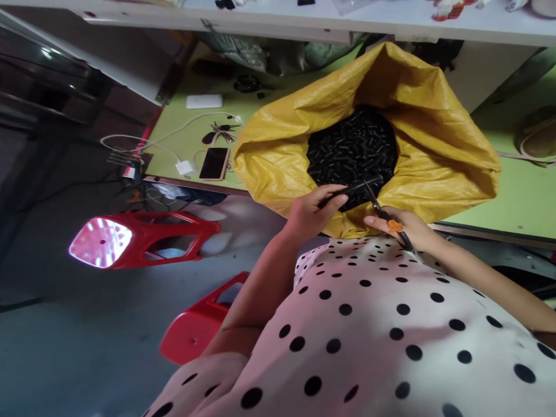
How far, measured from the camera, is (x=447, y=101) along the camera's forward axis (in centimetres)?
23.6

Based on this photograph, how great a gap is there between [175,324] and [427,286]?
132.3cm

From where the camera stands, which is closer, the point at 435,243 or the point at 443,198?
the point at 435,243

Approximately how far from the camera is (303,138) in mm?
445

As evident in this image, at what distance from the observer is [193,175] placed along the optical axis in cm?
80.4

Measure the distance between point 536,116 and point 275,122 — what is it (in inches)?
31.52

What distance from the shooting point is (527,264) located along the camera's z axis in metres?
0.85

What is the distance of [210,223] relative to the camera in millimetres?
1764

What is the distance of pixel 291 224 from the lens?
0.29m

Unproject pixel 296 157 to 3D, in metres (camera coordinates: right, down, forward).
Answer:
(0.042, -0.152, 0.426)

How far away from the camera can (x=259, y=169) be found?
1.346 feet

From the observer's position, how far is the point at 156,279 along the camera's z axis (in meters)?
1.89

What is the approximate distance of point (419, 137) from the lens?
12.75 inches

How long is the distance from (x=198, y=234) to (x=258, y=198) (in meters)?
1.48

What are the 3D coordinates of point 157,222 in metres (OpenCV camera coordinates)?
(-0.918, 0.148, 1.953)

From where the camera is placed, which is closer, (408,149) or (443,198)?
(443,198)

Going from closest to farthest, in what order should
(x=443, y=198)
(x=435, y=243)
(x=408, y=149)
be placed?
(x=435, y=243)
(x=443, y=198)
(x=408, y=149)

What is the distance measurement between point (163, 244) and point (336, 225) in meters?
2.09

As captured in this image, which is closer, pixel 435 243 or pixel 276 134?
pixel 435 243

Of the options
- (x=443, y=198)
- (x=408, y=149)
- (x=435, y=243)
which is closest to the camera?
(x=435, y=243)

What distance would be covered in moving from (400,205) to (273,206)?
0.924ft

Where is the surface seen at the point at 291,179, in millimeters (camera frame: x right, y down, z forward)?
(29, -82, 409)

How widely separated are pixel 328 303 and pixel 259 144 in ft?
1.29
